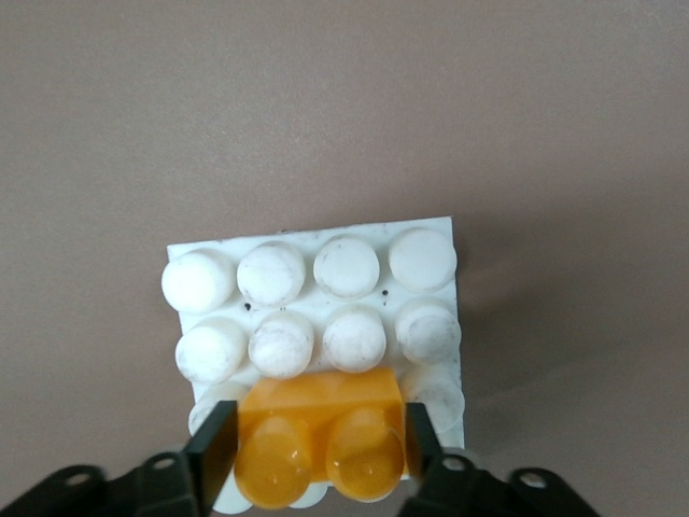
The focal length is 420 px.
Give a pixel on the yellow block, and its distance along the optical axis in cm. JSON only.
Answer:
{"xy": [321, 439], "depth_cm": 15.5}

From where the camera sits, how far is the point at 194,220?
0.625 ft

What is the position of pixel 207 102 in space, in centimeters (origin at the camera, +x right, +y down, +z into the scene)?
(-6.1, -7.0, 18.1)

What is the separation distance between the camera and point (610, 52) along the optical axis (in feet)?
0.578

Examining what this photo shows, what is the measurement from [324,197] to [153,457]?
0.120 meters

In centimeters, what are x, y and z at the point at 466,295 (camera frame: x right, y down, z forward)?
(5.6, 1.5, 19.5)

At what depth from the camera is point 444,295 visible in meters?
0.187

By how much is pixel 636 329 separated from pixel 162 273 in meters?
0.227

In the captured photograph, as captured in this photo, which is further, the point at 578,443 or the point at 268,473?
the point at 578,443

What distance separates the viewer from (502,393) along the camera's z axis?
204 mm

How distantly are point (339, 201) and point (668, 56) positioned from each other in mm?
153

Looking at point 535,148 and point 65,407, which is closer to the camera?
point 535,148

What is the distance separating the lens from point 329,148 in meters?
0.184

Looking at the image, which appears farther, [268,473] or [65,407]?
[65,407]

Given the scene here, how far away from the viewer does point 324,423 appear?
156 millimetres

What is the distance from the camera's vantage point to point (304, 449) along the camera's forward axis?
144 millimetres

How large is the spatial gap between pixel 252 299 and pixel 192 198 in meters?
0.055

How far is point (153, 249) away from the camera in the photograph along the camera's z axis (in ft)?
0.633
